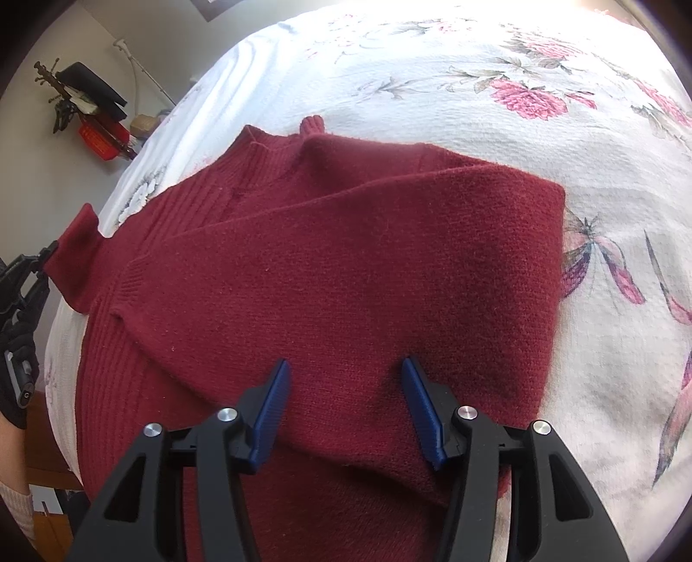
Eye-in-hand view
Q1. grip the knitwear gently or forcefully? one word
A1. Gently

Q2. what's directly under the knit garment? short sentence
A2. A white fabric cover with a floral print is under it.

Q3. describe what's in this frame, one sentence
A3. A gripper with blue-tipped jaws is over a partly folded dark red knit garment on a white floral cover, with another black gripper at the left edge.

Q4. the depth at the point at 364,294? Give it in mm. No need to be exact.
A4. 132 mm

Q5. From this vantage point, how far off is the white floral bedspread at 540,143? Give it in mm. No need to be exact.
A5. 131 mm

Q6. Farther one, the dark red knit sweater at 328,268 or the point at 202,233?
A6. the point at 202,233

Q7. I need to know which is nearer the camera, the point at 500,432 or the point at 147,140.
A7. the point at 500,432

